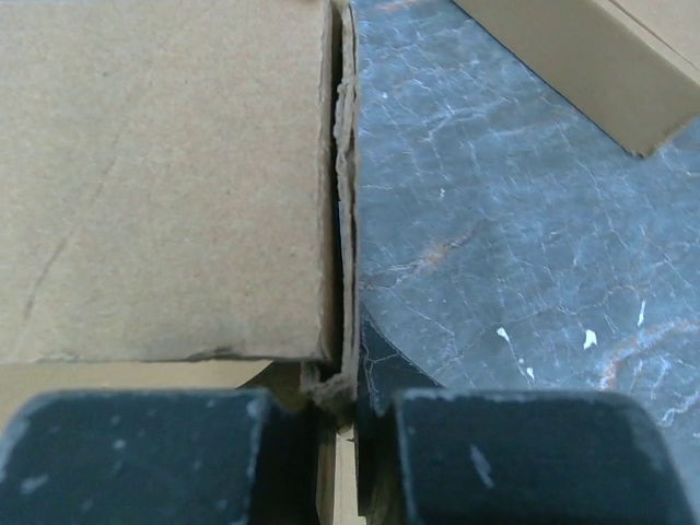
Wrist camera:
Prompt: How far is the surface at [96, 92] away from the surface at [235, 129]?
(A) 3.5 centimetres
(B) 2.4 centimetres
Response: (B)

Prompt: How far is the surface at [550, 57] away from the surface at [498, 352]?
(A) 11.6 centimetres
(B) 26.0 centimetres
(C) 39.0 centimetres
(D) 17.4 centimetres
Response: (D)

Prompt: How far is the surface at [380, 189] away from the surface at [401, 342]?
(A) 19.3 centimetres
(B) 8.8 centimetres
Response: (B)

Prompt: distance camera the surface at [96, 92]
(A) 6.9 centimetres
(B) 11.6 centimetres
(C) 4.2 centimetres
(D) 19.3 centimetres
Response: (A)

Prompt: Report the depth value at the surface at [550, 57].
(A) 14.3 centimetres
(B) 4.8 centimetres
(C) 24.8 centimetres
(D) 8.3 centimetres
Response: (C)

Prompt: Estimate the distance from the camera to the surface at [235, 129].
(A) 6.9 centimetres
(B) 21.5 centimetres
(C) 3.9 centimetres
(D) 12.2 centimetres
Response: (A)

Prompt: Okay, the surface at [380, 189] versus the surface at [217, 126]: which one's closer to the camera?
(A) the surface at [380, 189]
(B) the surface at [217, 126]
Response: (B)

